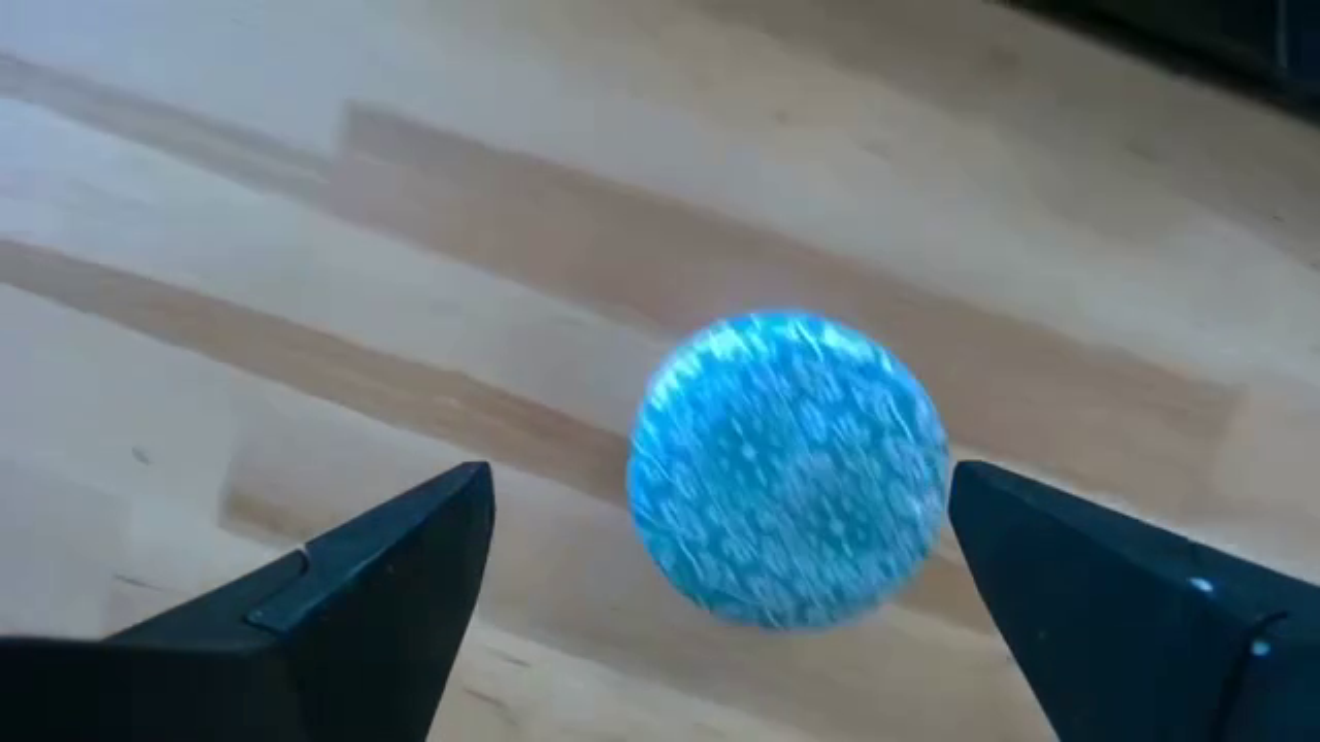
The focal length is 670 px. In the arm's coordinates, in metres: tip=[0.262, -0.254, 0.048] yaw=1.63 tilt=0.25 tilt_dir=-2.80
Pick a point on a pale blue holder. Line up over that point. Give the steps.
Pale blue holder: pixel (788, 468)
Where the gripper would land: (735, 462)
Gap right in the image ≈ 0.010 m
Gap up in the image ≈ -0.001 m
Image right, in the arm's axes = (cos(yaw), sin(yaw)) = (cos(1.63), sin(1.63)) = (-0.059, 0.998)
Image up, in the arm's axes = (-sin(yaw), cos(yaw)) = (-0.998, -0.059)
Move = gap right · image right + gap up · image up = 0.010 · (-0.059, 0.998) + (-0.001) · (-0.998, -0.059) = (0.000, 0.010) m
Goal = tip + move = (0.262, -0.254) + (0.000, 0.010) = (0.262, -0.244) m
Length of the move = √(0.000² + 0.010²) = 0.010 m
Lined up already (within 0.02 m)? 0.010 < 0.02, so yes
